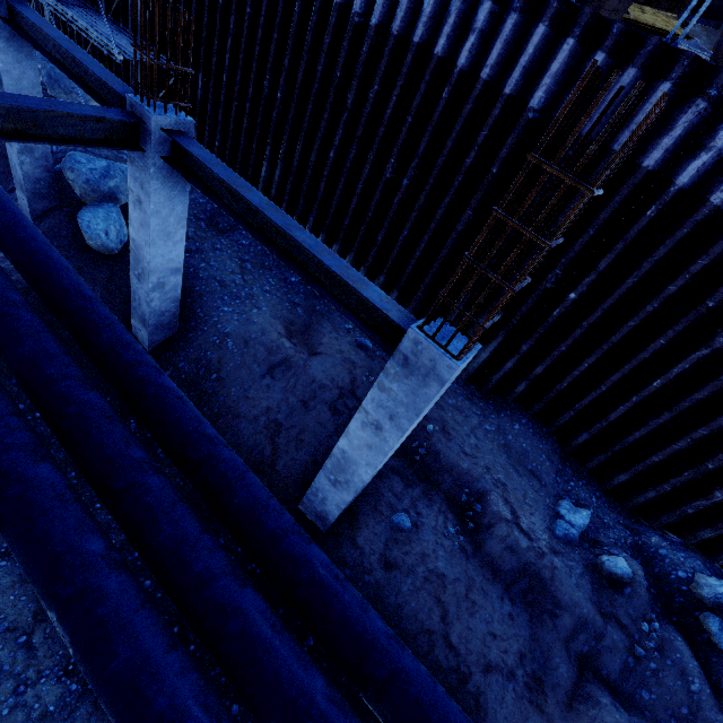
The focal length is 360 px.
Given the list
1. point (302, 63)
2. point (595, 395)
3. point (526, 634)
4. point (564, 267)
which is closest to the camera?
point (526, 634)

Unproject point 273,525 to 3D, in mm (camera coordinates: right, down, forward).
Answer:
(-1079, 2027, 4457)

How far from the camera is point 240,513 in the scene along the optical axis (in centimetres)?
448

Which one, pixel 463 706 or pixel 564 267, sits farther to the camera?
pixel 564 267

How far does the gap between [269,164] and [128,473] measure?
27.7 feet

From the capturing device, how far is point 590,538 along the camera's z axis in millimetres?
6461

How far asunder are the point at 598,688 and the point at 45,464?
7.80 m

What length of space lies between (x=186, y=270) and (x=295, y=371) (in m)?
3.78

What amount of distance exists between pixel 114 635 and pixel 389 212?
314 inches

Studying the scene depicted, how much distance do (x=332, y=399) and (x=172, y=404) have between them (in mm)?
2907

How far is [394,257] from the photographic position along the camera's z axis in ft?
27.3

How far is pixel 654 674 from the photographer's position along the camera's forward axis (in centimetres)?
527

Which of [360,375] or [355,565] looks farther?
[360,375]

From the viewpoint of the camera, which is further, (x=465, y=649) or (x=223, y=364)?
(x=223, y=364)

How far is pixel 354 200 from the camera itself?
27.6 feet

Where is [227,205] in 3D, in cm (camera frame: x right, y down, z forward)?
(-178, -208, 480)

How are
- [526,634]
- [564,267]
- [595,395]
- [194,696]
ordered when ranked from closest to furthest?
[194,696] → [526,634] → [564,267] → [595,395]

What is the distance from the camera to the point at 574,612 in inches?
216

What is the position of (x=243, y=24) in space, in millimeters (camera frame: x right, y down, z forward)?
(-2827, -8075, 8656)

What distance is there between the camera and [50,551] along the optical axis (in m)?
3.51

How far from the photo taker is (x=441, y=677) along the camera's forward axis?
16.4ft

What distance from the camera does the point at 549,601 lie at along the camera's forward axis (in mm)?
5570

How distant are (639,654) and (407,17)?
11.1 metres
